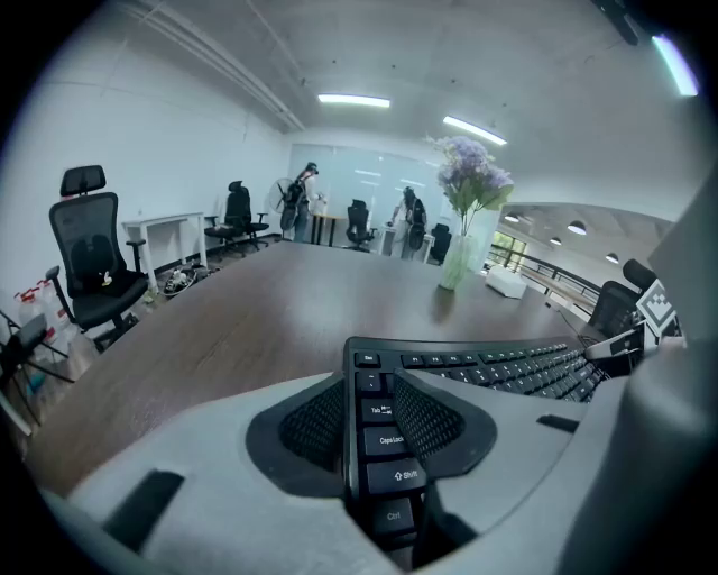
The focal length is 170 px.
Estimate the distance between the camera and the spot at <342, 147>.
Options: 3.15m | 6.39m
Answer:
3.15m
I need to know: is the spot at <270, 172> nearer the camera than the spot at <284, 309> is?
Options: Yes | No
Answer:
No
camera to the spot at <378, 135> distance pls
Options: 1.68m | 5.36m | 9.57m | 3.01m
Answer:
3.01m
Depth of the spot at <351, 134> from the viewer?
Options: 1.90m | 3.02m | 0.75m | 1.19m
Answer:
3.02m
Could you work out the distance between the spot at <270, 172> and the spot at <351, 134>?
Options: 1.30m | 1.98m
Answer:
1.98m
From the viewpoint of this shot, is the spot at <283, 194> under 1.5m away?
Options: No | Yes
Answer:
No
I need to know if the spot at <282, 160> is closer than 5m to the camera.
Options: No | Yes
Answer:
Yes
